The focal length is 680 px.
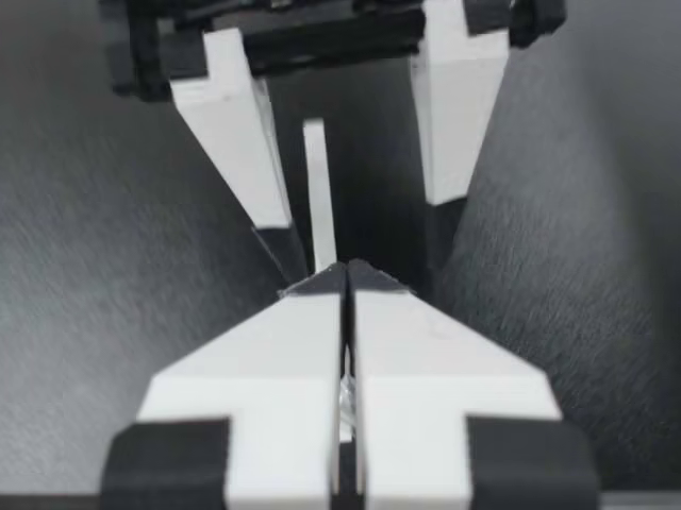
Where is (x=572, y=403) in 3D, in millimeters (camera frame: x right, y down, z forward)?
(83, 49, 239)

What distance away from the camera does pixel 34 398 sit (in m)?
0.26

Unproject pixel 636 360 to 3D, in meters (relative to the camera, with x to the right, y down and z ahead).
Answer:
(0.107, 0.034, 0.243)

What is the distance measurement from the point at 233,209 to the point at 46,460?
0.392 feet

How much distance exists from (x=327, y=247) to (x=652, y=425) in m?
0.14

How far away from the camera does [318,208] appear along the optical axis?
11.08 inches

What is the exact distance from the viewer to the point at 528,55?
1.003ft

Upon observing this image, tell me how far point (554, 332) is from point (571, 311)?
0.034 feet

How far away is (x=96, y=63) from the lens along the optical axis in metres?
0.33

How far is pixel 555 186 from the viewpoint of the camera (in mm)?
274

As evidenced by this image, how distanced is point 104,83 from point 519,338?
0.730ft

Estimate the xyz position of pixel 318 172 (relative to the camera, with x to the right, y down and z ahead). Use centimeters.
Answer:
(-0.8, -3.9, 28.9)

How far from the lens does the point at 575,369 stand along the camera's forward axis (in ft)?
0.80

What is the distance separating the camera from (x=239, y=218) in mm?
282

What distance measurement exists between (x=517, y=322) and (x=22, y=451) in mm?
189

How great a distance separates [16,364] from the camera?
10.28 inches

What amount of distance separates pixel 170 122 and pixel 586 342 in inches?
7.87

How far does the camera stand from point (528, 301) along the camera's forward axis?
0.840 ft
